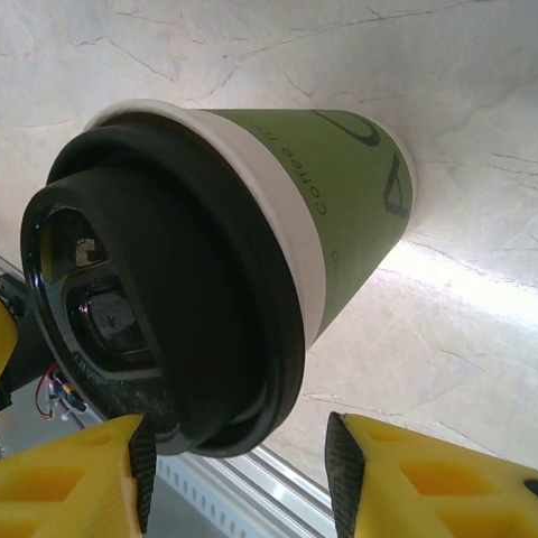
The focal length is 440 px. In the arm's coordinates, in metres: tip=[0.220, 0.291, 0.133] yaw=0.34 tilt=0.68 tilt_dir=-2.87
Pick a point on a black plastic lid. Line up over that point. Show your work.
Black plastic lid: pixel (156, 269)
Where the gripper would land: (253, 423)
Gap right in the image ≈ -0.013 m
Gap up in the image ≈ 0.038 m
Image right, in the arm's axes = (cos(yaw), sin(yaw)) = (cos(0.34), sin(0.34)) = (0.943, 0.333)
Image up, in the arm's axes = (-sin(yaw), cos(yaw)) = (-0.333, 0.943)
Move = gap right · image right + gap up · image up = -0.013 · (0.943, 0.333) + 0.038 · (-0.333, 0.943) = (-0.025, 0.032) m
New position = tip + move = (0.220, 0.291) + (-0.025, 0.032) = (0.195, 0.323) m
Length of the move = √((-0.025)² + 0.032²) = 0.041 m
Lined up before the move (within 0.02 m)? 0.041 ≥ 0.02, so no
